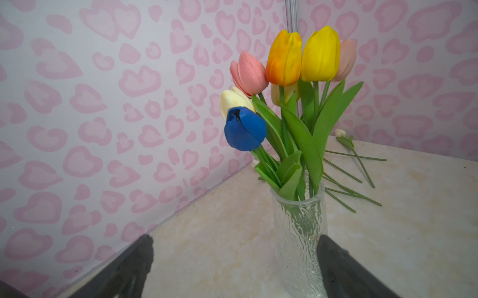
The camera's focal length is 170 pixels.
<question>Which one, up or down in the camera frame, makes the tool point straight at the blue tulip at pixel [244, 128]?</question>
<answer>Up</answer>
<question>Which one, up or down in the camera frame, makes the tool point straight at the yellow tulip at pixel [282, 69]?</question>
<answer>Up</answer>
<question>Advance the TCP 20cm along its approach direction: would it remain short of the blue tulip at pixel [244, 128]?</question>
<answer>Nope</answer>
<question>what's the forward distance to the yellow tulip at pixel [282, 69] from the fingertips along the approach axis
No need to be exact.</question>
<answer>11cm</answer>
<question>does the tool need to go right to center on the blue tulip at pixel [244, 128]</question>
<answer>Yep</answer>
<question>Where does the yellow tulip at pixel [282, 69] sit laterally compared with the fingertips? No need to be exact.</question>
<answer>Right 5cm</answer>
